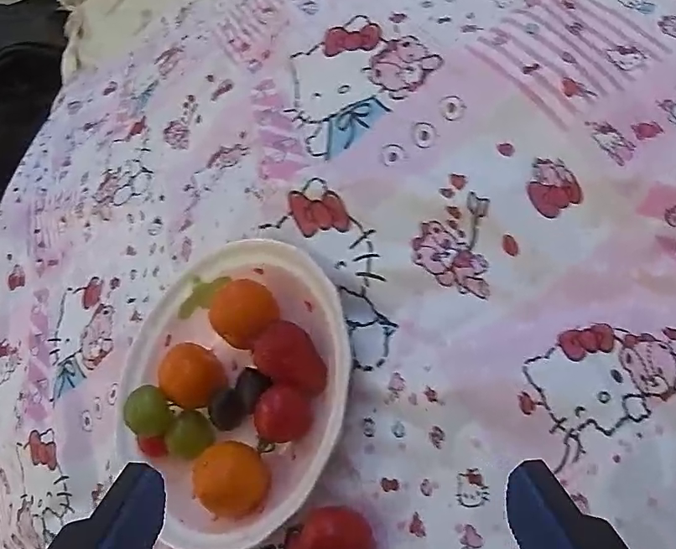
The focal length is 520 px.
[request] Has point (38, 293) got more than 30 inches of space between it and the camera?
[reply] nope
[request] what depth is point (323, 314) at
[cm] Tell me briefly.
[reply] The camera is separated from point (323, 314) by 29.0 centimeters.
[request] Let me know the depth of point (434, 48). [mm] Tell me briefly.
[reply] In this image, the depth of point (434, 48) is roughly 308 millimeters.
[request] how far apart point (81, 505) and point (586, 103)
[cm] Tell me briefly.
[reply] The estimated distance from point (586, 103) to point (81, 505) is 45.6 centimeters.
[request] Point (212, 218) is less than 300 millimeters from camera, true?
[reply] nope
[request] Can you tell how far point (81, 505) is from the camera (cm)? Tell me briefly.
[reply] Measured from the camera, point (81, 505) is 36.1 centimeters away.
